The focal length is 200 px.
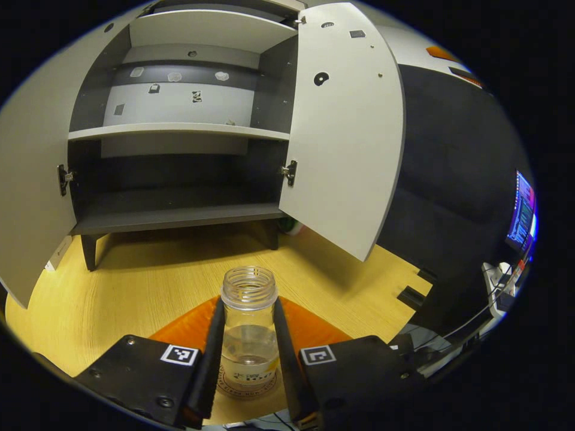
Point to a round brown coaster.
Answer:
(227, 390)

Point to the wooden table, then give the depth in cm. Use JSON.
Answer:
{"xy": [137, 287], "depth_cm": 25.2}

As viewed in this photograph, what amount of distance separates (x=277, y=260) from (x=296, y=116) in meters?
0.37

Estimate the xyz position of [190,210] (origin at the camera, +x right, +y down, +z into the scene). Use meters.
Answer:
(-0.197, -0.013, 0.356)

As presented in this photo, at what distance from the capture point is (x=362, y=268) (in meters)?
0.47

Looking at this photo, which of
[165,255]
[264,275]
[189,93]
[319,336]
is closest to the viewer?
[319,336]

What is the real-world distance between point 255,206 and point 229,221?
0.09 metres

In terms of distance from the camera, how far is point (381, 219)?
0.25m

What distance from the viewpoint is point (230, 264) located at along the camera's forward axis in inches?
15.51

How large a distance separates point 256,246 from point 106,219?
365 millimetres

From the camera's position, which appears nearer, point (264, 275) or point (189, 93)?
point (264, 275)

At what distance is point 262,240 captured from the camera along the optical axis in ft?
1.69

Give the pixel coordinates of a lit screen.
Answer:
(523,209)

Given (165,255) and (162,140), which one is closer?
(165,255)

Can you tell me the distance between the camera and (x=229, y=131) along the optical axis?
0.990 feet

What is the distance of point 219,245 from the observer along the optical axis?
0.45 metres

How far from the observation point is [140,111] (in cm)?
35.4

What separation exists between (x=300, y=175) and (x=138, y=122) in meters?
0.50

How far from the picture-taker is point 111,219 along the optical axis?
25.0cm

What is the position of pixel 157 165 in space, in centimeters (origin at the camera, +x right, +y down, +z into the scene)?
(-37.5, -17.4, 45.1)
